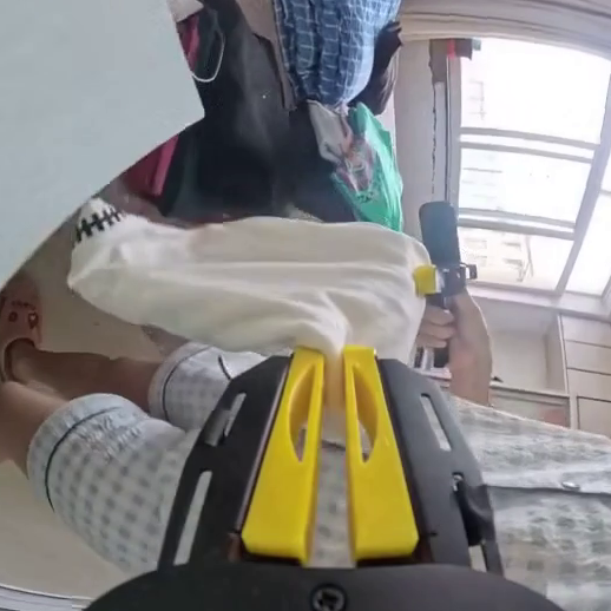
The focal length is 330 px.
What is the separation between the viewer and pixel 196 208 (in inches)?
28.07

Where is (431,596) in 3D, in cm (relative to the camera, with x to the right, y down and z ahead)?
(2.0, 4.8, 3.9)

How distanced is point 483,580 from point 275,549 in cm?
4.1

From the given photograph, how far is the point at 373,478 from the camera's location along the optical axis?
6.8 cm

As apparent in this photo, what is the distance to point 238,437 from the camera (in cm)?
8.1

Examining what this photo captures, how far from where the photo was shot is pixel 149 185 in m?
0.649

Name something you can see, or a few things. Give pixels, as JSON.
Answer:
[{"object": "checked outfit", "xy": [596, 547]}, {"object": "white short sleeve", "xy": [241, 294]}, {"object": "window", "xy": [538, 170]}]

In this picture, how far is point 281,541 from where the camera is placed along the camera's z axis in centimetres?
5.6

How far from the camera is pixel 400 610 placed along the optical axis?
0.123ft

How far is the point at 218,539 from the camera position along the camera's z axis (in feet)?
0.186

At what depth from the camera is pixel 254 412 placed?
0.291ft

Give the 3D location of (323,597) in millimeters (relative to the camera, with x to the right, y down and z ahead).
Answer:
(2, 49, 43)
